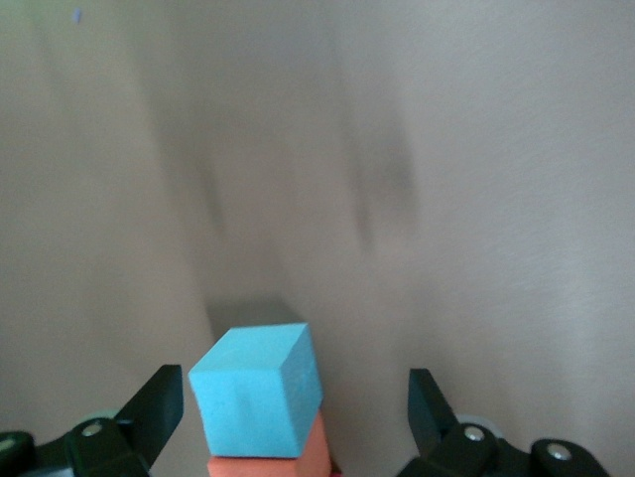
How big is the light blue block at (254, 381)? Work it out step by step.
True size: about 8.3 cm
Opposite edges: (252, 326), (259, 458)
Size in pixels = sqrt((259 - 252)^2 + (458 - 326)^2) = 132 px
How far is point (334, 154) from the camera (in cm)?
23.5
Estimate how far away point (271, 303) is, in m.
0.271
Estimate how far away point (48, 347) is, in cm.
33.9
